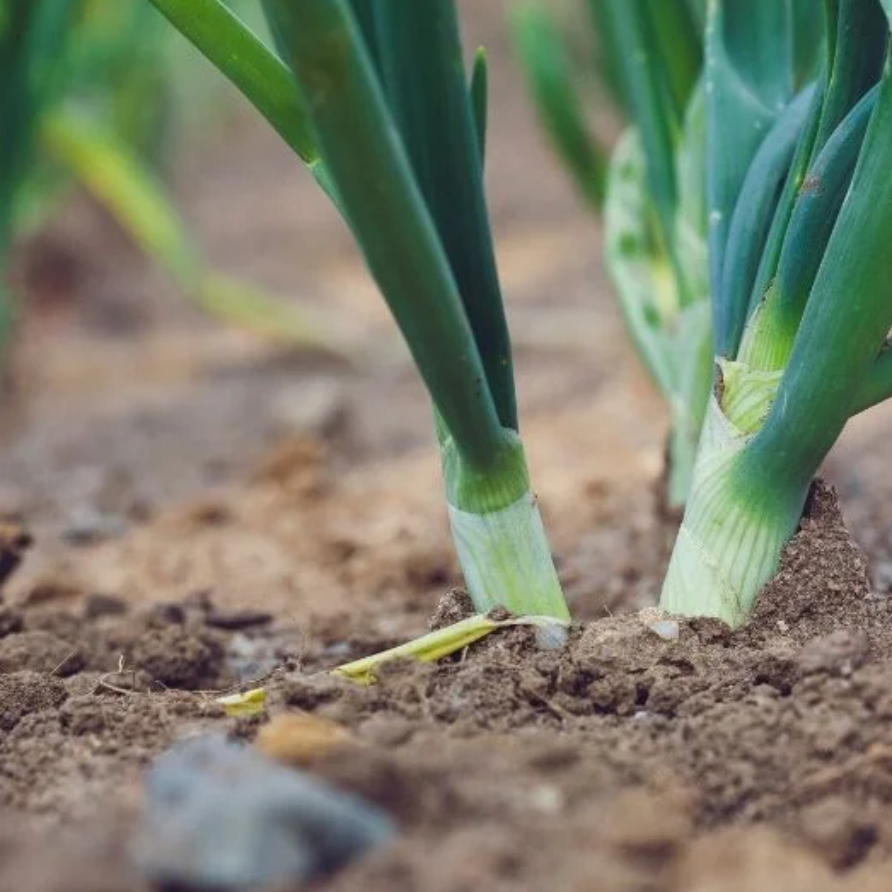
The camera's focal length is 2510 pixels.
<question>Need to know how long the small pebble at 244,822 is before moving on. Report lengths in millimetres. Tell me briefly.</question>
<answer>In real life, the small pebble at 244,822 is about 37 millimeters long.</answer>
<question>Quick check: width of the light green stem at 729,519? Report lengths in millimetres. Tell me briefly.</question>
<answer>The width across the light green stem at 729,519 works out to 21 millimeters.</answer>
<question>In this picture, how far from the camera is the light green stem at 729,519? Report lengths in millimetres. Tell me briefly.</question>
<answer>In this image, the depth of the light green stem at 729,519 is roughly 477 millimeters.</answer>
